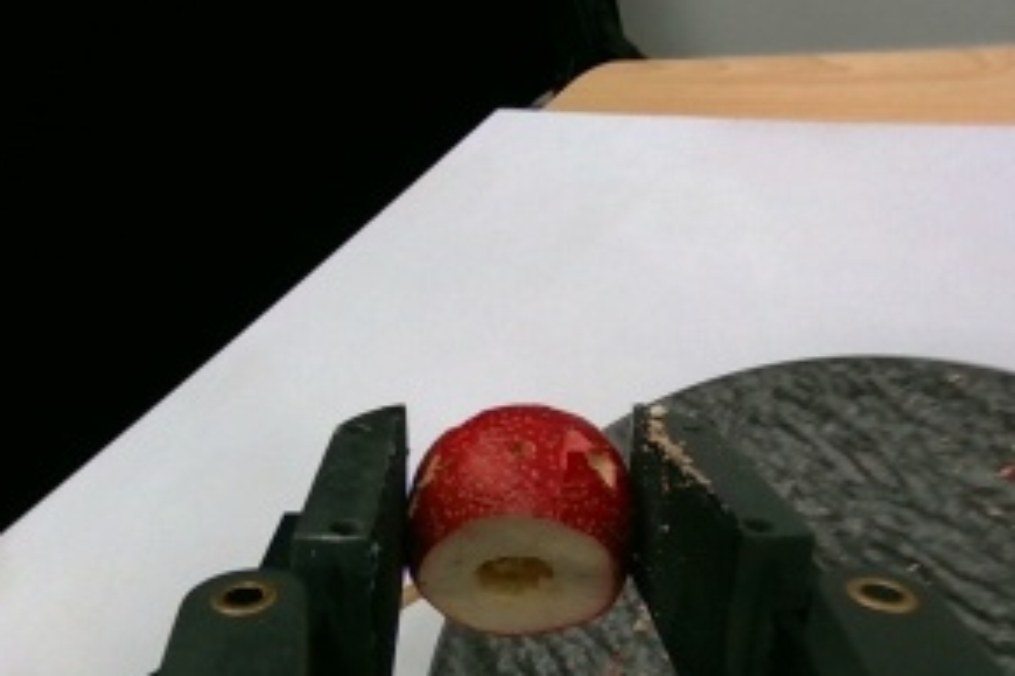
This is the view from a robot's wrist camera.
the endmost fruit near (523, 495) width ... 1.1 in
